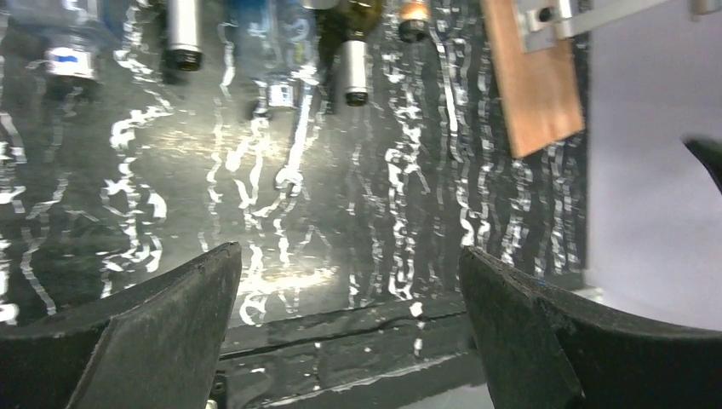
From the hand's current position, the bottle @ <78, 25> is to the left.
The axial distance from the jaws to the bottle @ <78, 25> is 7.7 inches.
